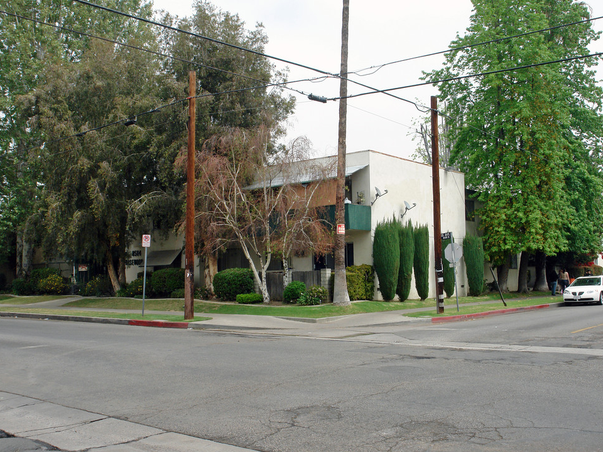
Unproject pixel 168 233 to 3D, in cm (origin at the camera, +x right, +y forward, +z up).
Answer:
(-719, 3001, -42)

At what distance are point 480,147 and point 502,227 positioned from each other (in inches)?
212

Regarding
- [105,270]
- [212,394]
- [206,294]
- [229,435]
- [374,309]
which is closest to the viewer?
[229,435]

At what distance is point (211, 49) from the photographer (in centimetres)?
2729

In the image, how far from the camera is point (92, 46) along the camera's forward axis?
30.2 meters

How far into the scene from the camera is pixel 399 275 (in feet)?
88.2

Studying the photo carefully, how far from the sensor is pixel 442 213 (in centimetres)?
3140

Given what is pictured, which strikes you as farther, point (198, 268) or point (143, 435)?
point (198, 268)

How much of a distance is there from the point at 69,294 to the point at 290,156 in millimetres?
22357

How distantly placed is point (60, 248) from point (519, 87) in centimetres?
2696

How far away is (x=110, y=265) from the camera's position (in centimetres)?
3291

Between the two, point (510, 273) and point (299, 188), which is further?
point (510, 273)

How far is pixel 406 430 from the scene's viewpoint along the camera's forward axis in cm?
585

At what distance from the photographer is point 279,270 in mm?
27307

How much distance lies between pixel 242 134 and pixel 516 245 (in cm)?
1734

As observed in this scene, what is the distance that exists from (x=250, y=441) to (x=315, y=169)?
19.1m

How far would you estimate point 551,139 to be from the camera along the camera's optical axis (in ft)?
101

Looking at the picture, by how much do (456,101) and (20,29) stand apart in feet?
94.1

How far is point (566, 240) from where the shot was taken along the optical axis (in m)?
33.5

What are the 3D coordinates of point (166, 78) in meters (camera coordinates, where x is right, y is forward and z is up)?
(-6.59, 27.24, 7.23)

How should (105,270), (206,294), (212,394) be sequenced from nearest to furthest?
1. (212,394)
2. (206,294)
3. (105,270)

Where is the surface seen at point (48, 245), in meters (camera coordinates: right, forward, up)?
(-14.09, 31.12, -1.10)

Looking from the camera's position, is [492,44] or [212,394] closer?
[212,394]
